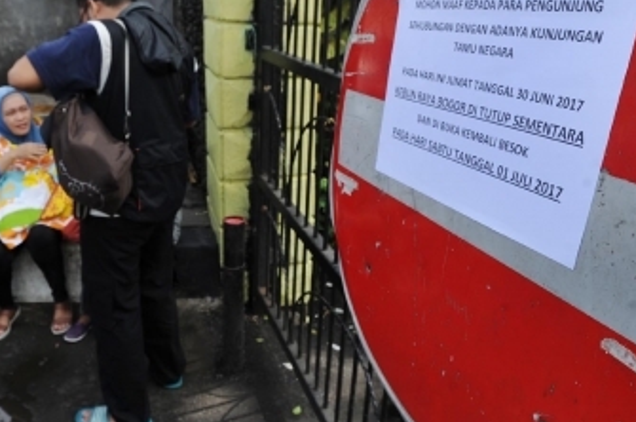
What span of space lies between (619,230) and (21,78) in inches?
77.9

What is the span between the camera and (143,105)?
2.24 meters

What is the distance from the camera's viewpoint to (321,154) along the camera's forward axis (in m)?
2.20

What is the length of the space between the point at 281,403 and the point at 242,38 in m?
1.74

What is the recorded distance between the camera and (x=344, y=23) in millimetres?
2248

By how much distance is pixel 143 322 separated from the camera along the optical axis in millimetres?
2808

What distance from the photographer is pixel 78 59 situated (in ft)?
6.77

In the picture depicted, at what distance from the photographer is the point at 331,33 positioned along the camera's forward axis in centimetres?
210

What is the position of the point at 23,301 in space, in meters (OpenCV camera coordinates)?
(-1.77, 0.54, 3.63)

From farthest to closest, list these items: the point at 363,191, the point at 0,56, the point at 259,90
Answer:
the point at 0,56 > the point at 259,90 > the point at 363,191

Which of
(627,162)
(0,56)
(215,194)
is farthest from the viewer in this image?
(0,56)

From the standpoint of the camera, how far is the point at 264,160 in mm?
2949

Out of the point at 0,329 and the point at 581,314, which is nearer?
the point at 581,314

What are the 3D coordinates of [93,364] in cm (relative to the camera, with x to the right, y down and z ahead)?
(-117, 79, 316)

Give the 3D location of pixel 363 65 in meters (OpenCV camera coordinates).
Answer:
(0.08, -0.27, 1.15)

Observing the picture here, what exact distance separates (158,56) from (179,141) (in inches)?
14.0

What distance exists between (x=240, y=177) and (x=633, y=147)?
270cm

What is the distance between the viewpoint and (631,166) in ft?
2.14

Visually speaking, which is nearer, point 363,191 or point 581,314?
point 581,314

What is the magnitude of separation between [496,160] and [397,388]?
0.45 meters

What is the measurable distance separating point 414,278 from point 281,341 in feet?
6.35

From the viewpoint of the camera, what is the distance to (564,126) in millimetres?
717

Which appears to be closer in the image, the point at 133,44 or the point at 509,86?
the point at 509,86
